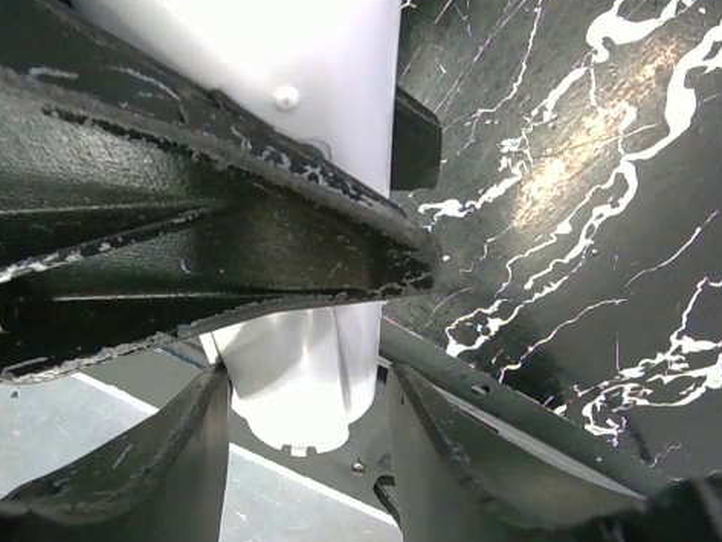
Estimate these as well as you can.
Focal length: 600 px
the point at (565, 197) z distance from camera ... 29.4 cm
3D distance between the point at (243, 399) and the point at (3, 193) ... 7.9 cm
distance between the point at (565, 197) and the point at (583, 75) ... 5.8 cm
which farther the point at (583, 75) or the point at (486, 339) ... the point at (486, 339)
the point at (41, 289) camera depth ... 9.9 cm
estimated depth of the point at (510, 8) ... 24.7 cm
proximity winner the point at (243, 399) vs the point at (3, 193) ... the point at (3, 193)
